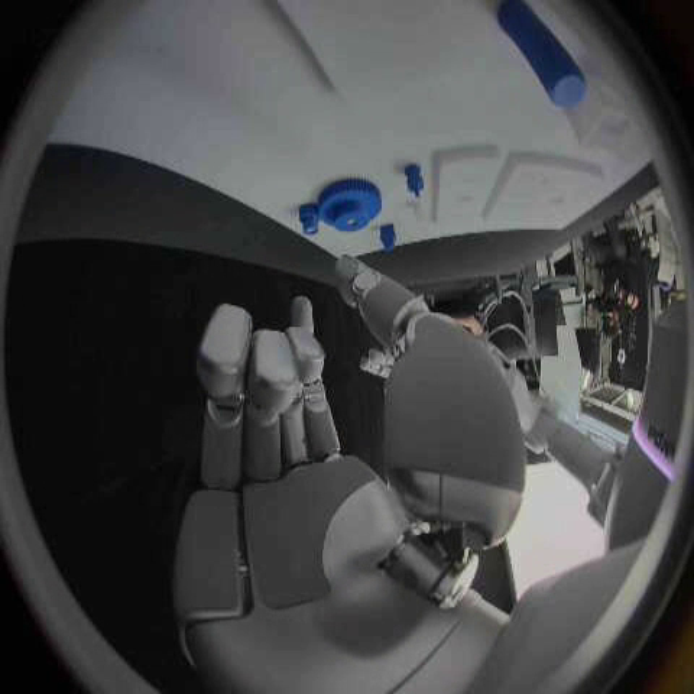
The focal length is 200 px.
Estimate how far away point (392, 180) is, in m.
0.145
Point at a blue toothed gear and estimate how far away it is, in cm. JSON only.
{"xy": [350, 203], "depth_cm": 15.6}
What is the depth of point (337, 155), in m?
0.115
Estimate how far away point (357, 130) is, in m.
0.095
